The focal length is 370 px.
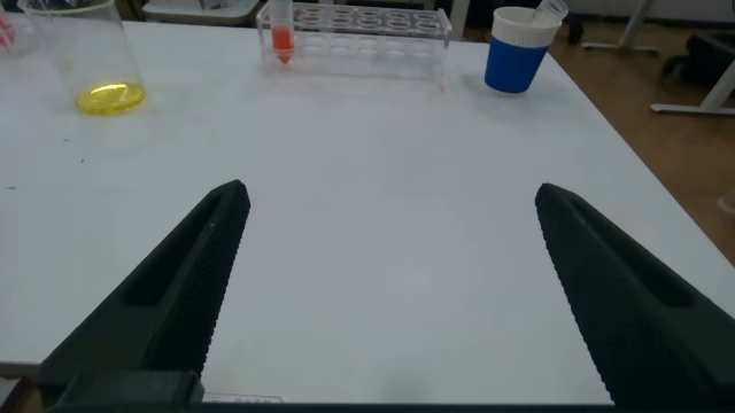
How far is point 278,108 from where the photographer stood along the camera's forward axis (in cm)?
44.1

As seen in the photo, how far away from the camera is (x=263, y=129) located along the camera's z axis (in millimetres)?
408

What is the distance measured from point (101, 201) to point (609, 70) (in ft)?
9.666

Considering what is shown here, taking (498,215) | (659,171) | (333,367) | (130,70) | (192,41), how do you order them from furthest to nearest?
(659,171), (192,41), (130,70), (498,215), (333,367)

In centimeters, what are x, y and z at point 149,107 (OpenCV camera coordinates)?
(-24.9, -12.0, 42.9)

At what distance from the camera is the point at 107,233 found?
0.949 feet

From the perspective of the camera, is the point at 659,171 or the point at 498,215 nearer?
the point at 498,215

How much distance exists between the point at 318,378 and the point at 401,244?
0.390 ft

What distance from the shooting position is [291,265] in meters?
0.276

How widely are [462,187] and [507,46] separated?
21.0 centimetres

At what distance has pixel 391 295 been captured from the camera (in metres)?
0.262

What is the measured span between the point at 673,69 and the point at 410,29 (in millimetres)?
2944

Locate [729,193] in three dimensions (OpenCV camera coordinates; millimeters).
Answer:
(1441, -67, 1455)

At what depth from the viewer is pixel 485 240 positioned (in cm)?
30.2

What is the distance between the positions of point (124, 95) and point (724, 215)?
1.976 meters

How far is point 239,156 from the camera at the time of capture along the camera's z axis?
36.9 centimetres

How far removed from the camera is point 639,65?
99.34 inches

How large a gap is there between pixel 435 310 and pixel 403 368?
0.156 feet

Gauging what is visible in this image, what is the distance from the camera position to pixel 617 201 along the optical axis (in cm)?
34.1

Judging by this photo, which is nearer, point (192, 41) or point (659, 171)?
point (192, 41)

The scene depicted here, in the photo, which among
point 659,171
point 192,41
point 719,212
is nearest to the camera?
point 192,41

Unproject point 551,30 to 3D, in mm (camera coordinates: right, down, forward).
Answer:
(213, -205, 420)

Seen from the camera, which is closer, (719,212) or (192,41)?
(192,41)
